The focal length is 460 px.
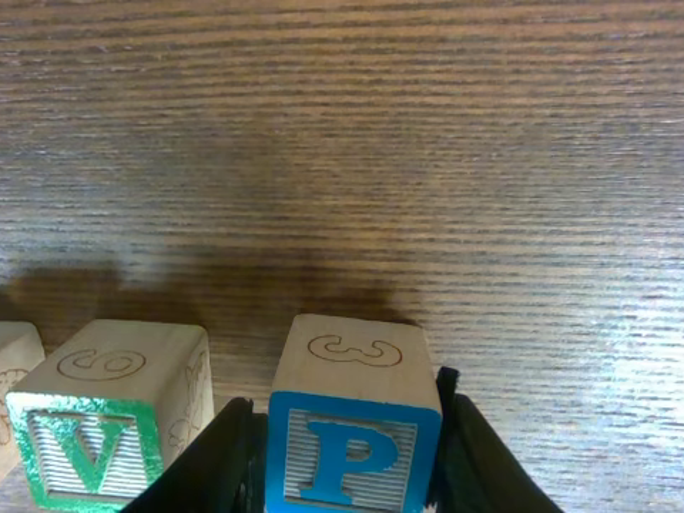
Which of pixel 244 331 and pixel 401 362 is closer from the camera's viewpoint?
pixel 401 362

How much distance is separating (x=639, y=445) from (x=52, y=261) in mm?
150

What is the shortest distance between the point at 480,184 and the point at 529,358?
4.3 centimetres

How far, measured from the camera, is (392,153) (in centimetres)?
9.6

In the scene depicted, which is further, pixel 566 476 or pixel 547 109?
pixel 566 476

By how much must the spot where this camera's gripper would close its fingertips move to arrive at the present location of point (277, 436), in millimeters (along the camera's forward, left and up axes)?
(-15, 6, 3)

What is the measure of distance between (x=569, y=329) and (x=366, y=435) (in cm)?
5.6

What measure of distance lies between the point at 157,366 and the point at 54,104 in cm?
6.0

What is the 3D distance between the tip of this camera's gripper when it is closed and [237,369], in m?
0.030

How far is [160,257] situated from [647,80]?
0.107 m

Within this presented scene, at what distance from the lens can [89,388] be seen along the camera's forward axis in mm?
86

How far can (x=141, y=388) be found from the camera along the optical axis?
0.284ft

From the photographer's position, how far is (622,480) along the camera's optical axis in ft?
0.391

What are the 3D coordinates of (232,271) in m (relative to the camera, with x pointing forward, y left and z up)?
(0.106, 0.025, -0.003)

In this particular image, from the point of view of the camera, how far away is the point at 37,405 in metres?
0.084

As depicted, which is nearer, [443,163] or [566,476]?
[443,163]

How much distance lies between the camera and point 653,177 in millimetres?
95

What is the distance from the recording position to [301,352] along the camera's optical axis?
0.091 m

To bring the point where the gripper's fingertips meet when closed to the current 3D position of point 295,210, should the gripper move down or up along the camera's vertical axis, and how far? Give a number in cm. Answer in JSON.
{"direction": "up", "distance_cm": 4.5}

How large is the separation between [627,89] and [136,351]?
0.368ft

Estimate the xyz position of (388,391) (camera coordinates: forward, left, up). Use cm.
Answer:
(8.0, -0.8, -2.3)

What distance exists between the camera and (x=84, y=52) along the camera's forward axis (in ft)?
0.302

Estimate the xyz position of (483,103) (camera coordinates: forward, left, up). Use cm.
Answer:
(9.1, -2.8, 3.0)

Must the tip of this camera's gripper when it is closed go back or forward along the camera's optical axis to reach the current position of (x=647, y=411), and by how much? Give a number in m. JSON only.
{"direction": "forward", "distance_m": 0.017}

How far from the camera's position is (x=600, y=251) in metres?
0.100
